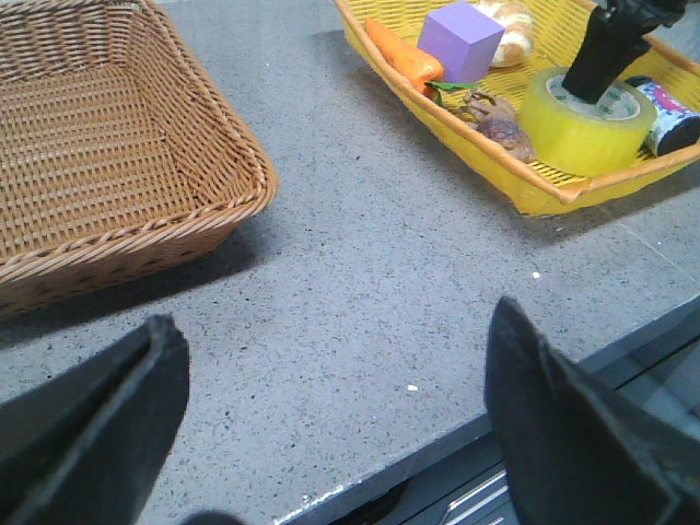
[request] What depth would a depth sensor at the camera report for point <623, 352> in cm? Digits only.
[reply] 35.9
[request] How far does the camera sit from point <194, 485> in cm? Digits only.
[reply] 26.0
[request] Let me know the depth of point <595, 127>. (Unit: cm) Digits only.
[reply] 43.8
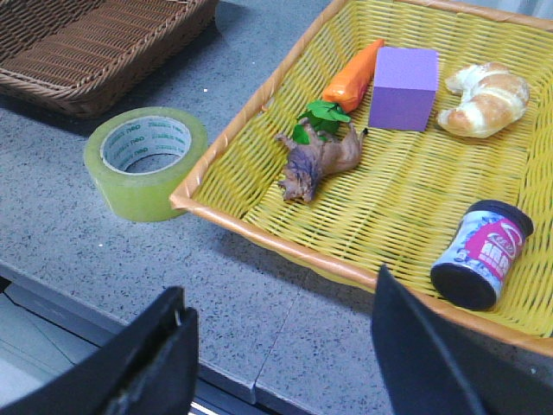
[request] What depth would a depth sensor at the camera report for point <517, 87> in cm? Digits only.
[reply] 42.3
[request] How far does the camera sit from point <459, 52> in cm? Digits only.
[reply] 51.3
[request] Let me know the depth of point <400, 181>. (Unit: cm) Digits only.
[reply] 41.6
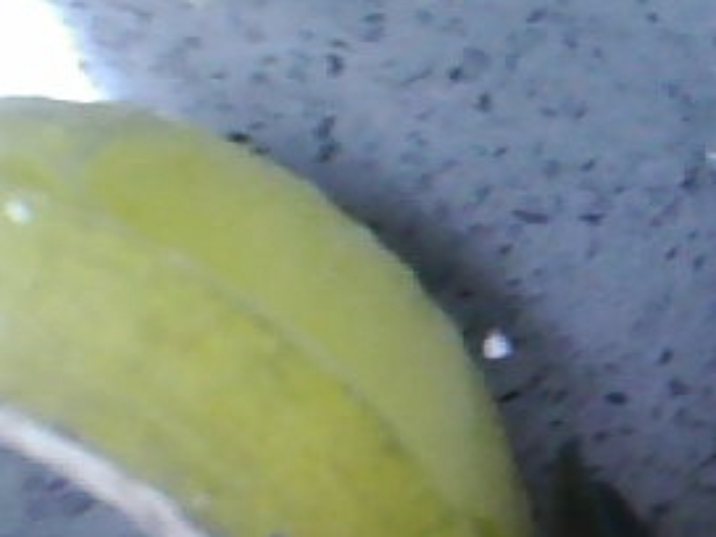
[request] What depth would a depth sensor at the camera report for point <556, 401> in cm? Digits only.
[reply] 18.3
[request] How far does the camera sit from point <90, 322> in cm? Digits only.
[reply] 8.7
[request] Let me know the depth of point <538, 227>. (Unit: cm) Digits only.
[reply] 18.3
